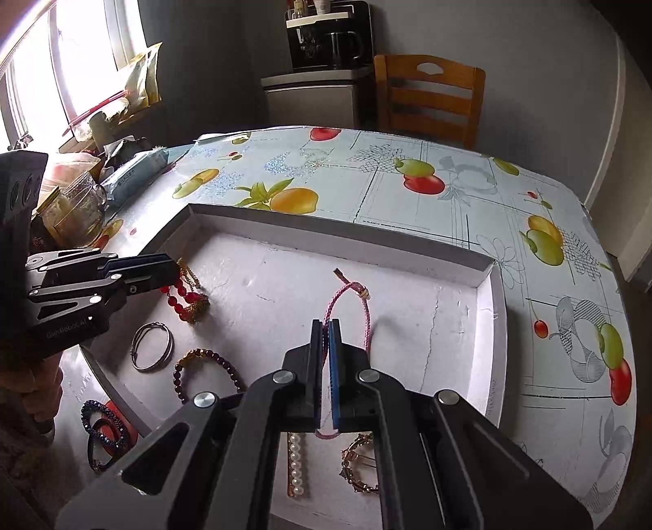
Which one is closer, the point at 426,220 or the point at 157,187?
the point at 426,220

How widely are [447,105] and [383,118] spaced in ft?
0.881

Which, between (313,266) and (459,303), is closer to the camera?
(459,303)

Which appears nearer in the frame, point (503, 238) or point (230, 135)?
point (503, 238)

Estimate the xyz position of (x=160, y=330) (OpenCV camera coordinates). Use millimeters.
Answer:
(-143, 56, 183)

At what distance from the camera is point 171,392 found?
0.482 ft

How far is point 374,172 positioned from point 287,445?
30.7 cm

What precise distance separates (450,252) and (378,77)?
916mm

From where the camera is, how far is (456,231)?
221 mm

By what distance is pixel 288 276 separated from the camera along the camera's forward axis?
0.675ft

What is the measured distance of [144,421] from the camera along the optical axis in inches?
4.53

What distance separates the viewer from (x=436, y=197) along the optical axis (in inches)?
10.23

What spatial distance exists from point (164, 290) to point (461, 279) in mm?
236

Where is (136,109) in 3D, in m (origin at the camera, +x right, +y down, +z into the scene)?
(-0.719, -0.610, 0.613)

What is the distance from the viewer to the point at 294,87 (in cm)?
79.7

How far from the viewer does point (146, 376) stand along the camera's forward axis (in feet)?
0.506

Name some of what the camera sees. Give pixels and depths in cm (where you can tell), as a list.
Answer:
- white tray (485, 277): 15.8 cm
- fruit-print tablecloth (469, 192): 26.2 cm
- pink cord bracelet (359, 310)

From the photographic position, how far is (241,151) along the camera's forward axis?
16.03 inches
